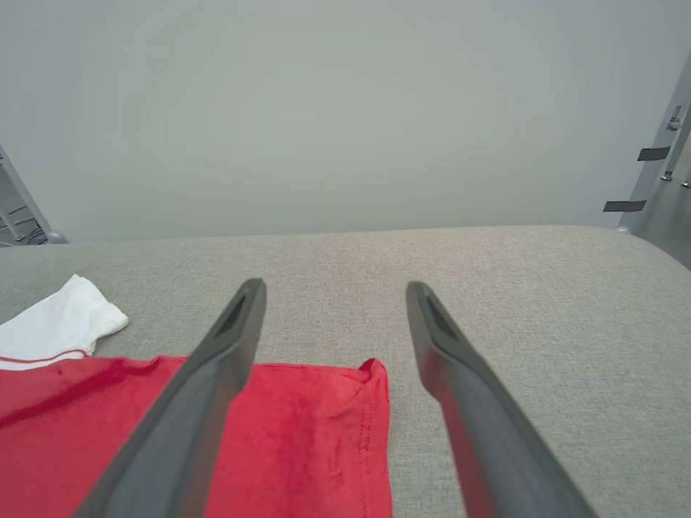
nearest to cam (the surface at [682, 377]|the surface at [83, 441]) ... surface at [83, 441]
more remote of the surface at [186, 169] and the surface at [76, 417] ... surface at [186, 169]
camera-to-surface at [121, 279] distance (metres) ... 0.392
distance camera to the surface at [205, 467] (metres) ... 0.065
